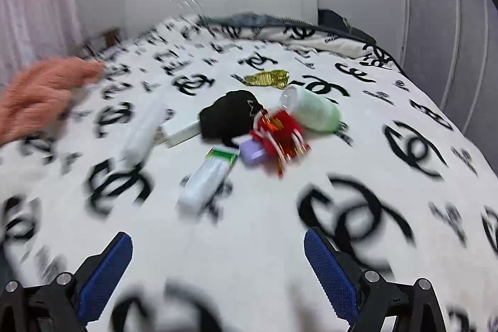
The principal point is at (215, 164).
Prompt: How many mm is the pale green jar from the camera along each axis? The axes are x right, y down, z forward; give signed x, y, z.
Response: (112, -73, 232)

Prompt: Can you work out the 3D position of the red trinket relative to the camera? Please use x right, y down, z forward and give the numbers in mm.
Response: (68, -40, 226)

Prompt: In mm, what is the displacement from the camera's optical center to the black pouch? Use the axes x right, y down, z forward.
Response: (18, -69, 270)

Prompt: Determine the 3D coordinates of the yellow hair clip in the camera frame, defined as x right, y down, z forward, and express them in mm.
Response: (92, -179, 374)

